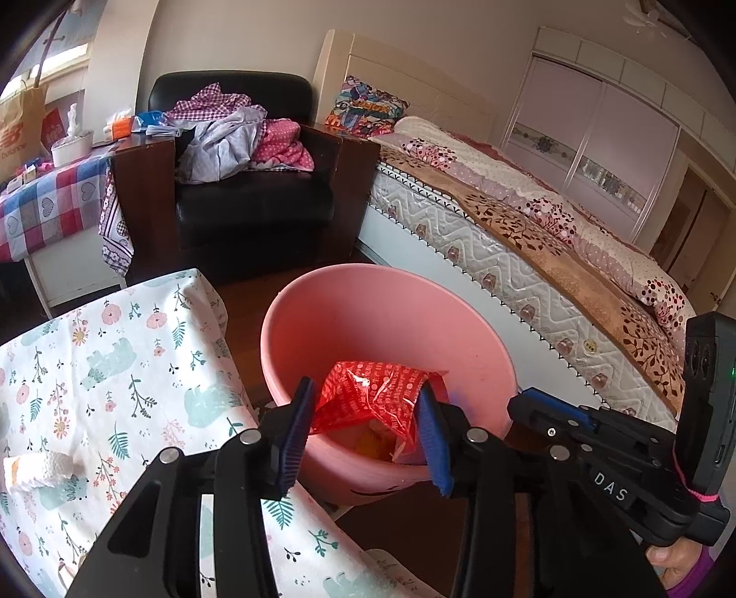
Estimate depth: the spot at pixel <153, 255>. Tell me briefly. From the lens, the spot at pixel <153, 255> is about 65.5 centimeters away.
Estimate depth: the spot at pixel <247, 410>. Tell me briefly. From the lens, the spot at pixel <247, 410> is about 18.5 centimeters away.
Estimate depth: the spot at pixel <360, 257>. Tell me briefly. From the lens, the spot at pixel <360, 257> is about 123.4 centimeters away.
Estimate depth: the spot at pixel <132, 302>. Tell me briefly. From the lens, the spot at pixel <132, 302> is about 20.9 centimeters away.
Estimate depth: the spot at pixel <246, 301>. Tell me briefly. From the lens, the spot at pixel <246, 301> is about 90.9 centimeters away.
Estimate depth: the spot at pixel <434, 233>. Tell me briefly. From the lens, the spot at pixel <434, 233> is about 91.6 centimeters away.
